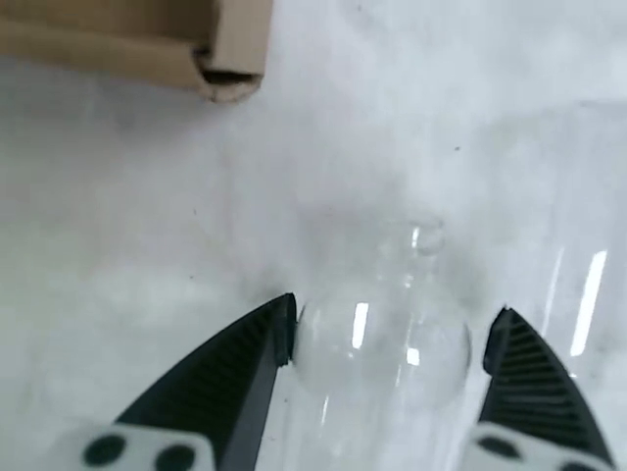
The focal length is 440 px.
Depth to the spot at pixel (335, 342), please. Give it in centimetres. Around 12.7 cm
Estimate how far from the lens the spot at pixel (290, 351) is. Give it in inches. Around 5.0 in
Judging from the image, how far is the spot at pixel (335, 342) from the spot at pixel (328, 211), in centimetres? Around 3.8 cm
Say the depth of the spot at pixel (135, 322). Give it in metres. Around 0.135 m
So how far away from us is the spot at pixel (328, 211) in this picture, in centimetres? Around 12.3 cm
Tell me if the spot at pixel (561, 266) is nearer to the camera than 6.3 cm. Nope
